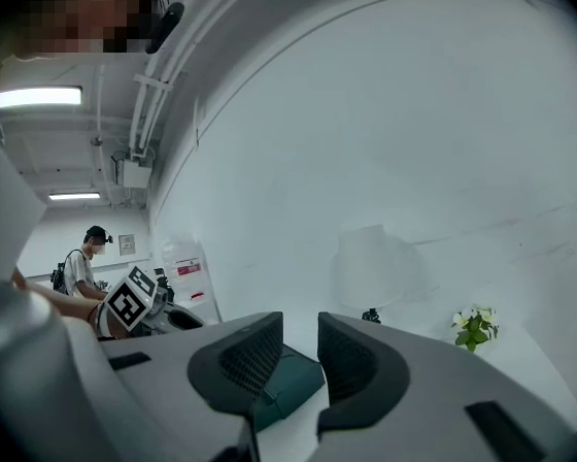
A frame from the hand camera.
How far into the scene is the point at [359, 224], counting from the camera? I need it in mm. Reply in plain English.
The distance between the lens and the point at [359, 224] is 447 millimeters.
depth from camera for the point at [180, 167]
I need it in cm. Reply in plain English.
The camera sees the point at [180, 167] at a depth of 155 centimeters.
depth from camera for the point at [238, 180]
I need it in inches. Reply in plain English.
The depth of the point at [238, 180] is 32 inches.
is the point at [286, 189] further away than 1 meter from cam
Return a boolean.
false
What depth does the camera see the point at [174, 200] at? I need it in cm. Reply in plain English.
The distance between the lens and the point at [174, 200] is 174 centimeters.
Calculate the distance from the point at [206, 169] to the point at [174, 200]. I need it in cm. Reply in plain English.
Straight-line distance, the point at [206, 169] to the point at [174, 200]: 105 centimeters.
